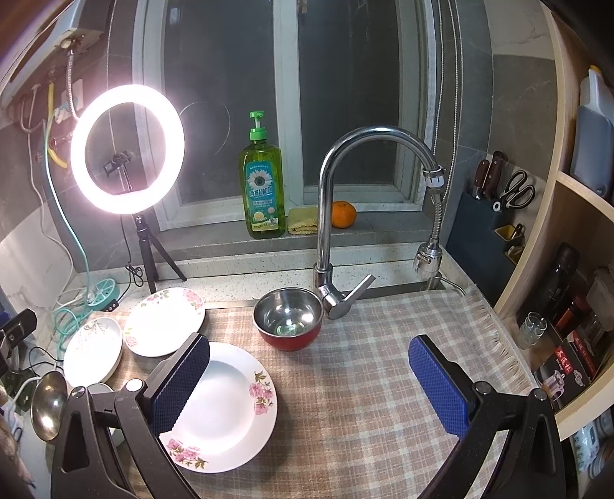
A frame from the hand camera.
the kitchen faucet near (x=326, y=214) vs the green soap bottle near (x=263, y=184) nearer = kitchen faucet
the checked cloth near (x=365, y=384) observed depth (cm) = 31.4
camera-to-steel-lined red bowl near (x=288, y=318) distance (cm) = 39.9
